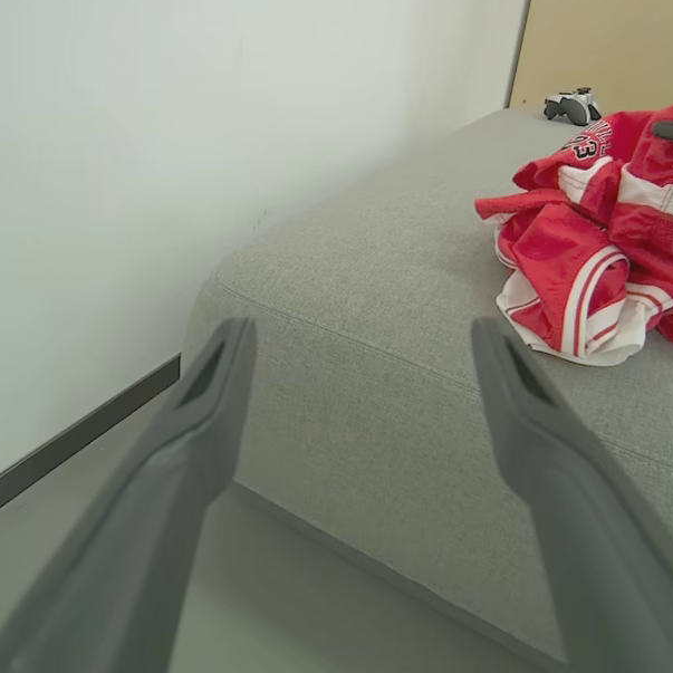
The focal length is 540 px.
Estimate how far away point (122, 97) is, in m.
0.70
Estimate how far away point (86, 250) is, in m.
0.73
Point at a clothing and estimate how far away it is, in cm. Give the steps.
Position in the image: (630, 224)
Edges: (597, 121), (646, 330)
Size in the image = √((646 - 597)² + (330 - 121)²) = 215 px
Actual size ≈ 19.2 cm
Depth = focal length × actual size / size in the image = 540 × 19.2 / 215 = 48.2 cm
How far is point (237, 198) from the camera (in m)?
0.96
